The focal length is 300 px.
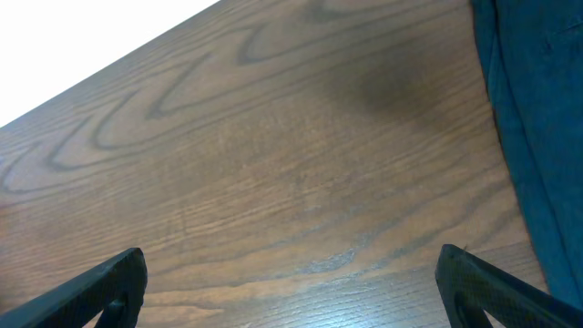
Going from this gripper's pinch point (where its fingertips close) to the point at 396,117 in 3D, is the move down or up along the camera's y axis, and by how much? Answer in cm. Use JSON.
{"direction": "up", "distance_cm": 7.5}

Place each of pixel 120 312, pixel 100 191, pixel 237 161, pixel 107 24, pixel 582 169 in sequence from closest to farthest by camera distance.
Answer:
pixel 120 312, pixel 582 169, pixel 237 161, pixel 107 24, pixel 100 191

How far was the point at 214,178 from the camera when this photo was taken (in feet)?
1.056

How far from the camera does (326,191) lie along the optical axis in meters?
0.275

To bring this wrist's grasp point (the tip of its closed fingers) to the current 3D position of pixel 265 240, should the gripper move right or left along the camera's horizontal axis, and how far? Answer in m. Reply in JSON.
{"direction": "left", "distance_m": 0.023}

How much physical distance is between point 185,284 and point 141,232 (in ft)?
0.279

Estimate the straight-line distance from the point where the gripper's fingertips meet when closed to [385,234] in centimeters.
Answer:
17.8

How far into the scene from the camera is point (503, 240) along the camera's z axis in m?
0.220

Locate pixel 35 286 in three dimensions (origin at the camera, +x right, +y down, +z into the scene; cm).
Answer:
(-33.9, 16.6, 39.3)

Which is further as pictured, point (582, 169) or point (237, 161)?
point (237, 161)

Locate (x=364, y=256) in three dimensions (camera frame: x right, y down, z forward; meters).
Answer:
(0.065, 0.080, 0.253)

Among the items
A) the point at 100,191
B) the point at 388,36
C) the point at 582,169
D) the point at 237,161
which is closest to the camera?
the point at 582,169

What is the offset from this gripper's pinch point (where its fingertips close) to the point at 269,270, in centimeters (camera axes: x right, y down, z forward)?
(-1.9, 6.7, 18.6)

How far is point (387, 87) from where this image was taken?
27.2 centimetres

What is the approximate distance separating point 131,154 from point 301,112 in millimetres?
228

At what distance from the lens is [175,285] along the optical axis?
315mm

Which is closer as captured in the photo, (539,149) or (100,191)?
(539,149)

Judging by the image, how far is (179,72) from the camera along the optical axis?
367 mm

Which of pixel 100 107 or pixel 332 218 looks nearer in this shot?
pixel 332 218

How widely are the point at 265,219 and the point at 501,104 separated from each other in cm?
22.6

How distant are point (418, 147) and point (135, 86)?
356mm

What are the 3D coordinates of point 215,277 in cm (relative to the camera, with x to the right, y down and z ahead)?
(-7.5, 11.7, 30.0)

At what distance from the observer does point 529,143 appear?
0.220 meters

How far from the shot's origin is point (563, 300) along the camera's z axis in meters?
0.199

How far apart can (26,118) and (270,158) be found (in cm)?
43.4

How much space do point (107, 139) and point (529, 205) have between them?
45.9cm

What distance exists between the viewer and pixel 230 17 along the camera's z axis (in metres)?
0.353
